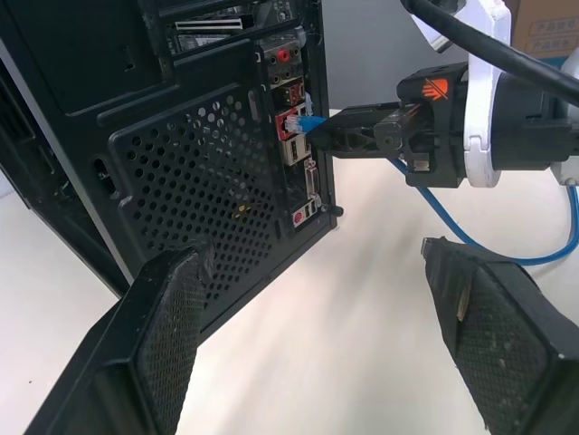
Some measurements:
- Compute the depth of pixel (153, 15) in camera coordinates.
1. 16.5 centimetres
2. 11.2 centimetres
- 1.
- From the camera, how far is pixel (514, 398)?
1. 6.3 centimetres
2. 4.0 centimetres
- 1.
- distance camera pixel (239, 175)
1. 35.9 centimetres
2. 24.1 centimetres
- 2.
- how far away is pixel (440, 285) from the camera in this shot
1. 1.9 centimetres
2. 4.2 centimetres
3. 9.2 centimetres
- 3.
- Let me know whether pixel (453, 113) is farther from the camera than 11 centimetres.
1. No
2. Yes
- 2.
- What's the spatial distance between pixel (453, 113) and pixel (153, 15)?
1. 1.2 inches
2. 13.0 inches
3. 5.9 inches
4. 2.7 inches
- 3.
